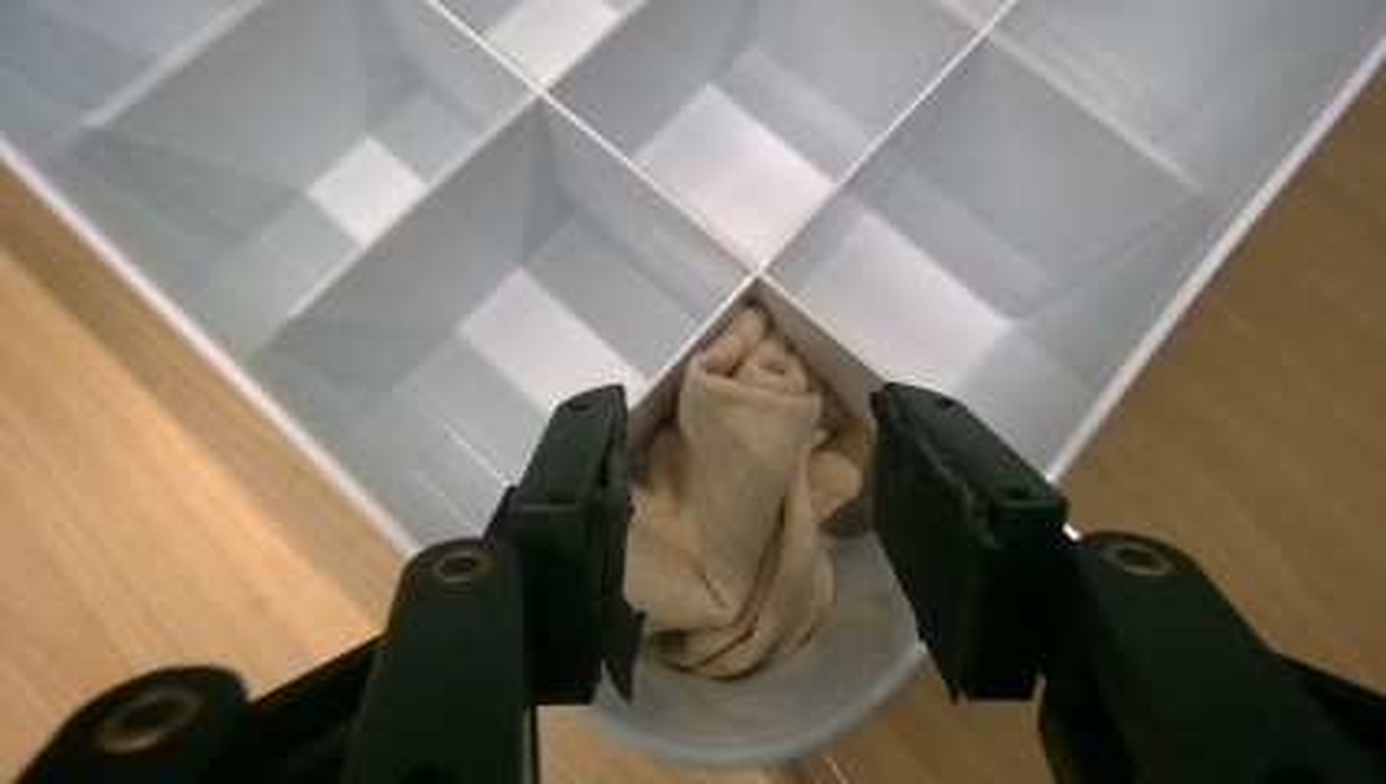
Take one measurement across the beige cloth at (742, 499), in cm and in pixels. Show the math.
Actual span ≈ 6.9 cm
Opposite edges: (699, 673), (783, 337)
Span in the image = √((783 - 699)² + (673 - 337)²) = 346 px
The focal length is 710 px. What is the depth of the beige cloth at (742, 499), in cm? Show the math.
Distance = focal length · actual span / span in the image = 710 · 6.9 / 346 = 14.2 cm
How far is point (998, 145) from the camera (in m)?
0.18
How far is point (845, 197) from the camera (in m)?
0.16
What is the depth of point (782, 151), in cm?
21.1
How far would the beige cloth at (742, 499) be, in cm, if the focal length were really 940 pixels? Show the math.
Distance = focal length · actual span / span in the image = 940 · 6.9 / 346 = 18.7 cm
